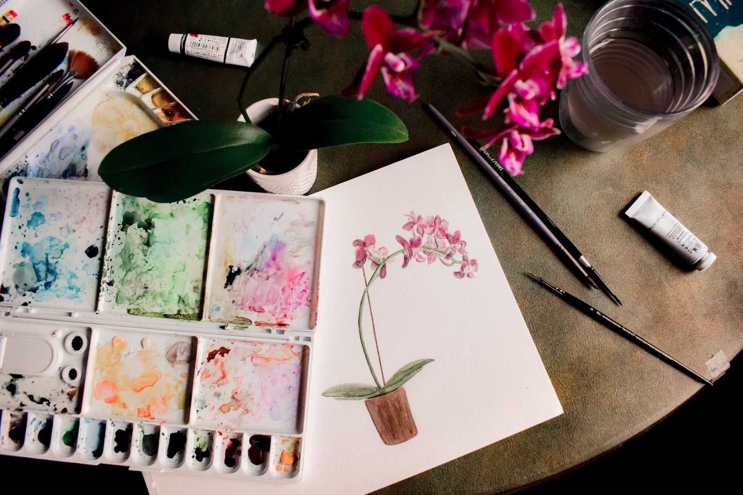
Taking pixel x=320, y=131 as the closer one, how much farther is pixel x=394, y=251, in mm? Leave out the unit.
Answer:
117
Camera-to-thin paintbrush located at x=615, y=327 range, in mm? Leave out the unit.
Answer:
411
Please report the distance between the lens and the white paint tube located at x=215, y=48. (in mm) Leave out the unit.
Answer:
427
Range to pixel x=661, y=61, in mm? Leave out the unit.
Answer:
401
In the actual world, the thin paintbrush located at x=615, y=327 is how far from pixel x=394, y=251, in mm? Leave out the unit.
Answer:
180
Please report the distance between the lens and pixel x=196, y=27. (in mm) Leave out the unit.
Answer:
441
